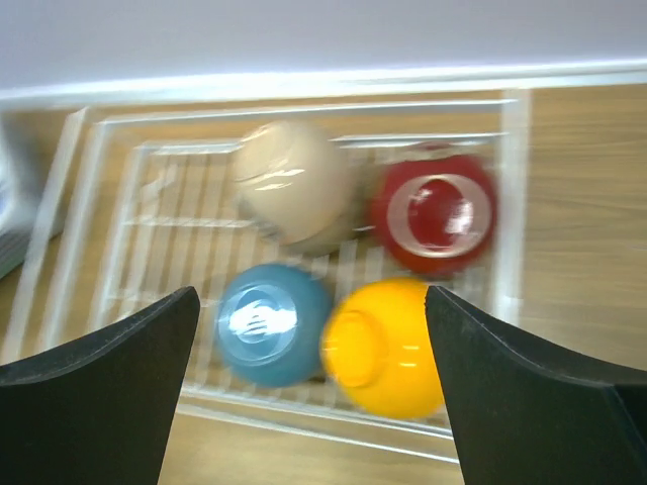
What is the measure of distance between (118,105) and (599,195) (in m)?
0.606

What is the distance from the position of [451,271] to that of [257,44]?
1.116 ft

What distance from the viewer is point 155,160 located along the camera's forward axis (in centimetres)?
51.9

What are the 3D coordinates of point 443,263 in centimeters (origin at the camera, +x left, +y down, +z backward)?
(-8.4, 1.3, -28.6)

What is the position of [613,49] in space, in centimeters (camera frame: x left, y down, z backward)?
(-27.7, -18.9, -37.9)

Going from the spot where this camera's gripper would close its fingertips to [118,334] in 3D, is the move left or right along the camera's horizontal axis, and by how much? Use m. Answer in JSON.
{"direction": "left", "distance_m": 0.046}

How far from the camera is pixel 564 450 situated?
64mm

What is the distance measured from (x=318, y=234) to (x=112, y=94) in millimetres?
444

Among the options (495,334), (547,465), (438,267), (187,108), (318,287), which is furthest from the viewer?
(187,108)

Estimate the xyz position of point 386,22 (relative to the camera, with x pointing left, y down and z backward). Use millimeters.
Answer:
(-60, -219, -389)

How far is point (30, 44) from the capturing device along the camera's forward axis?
509 mm

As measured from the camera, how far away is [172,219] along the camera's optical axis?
1.614ft

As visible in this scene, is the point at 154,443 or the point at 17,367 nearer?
the point at 17,367

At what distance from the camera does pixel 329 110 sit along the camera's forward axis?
46.5 cm

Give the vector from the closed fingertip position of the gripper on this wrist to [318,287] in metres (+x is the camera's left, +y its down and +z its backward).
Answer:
(0.000, 0.018, -0.205)

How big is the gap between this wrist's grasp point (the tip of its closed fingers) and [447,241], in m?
0.160

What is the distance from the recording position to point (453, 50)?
413mm

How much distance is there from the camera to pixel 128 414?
0.097m

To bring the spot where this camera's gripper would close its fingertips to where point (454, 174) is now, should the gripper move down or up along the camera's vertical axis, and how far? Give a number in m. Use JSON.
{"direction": "up", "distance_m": 0.069}

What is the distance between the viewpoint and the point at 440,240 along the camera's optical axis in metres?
0.280

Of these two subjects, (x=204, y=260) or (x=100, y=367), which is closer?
(x=100, y=367)

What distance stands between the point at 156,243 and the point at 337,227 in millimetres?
265

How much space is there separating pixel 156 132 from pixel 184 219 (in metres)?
0.138

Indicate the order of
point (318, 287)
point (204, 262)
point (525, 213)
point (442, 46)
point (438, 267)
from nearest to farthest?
point (438, 267) → point (318, 287) → point (525, 213) → point (442, 46) → point (204, 262)

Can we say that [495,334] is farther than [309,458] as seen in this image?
No

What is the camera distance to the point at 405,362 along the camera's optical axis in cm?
27.0

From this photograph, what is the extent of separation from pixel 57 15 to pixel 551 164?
56.0 centimetres
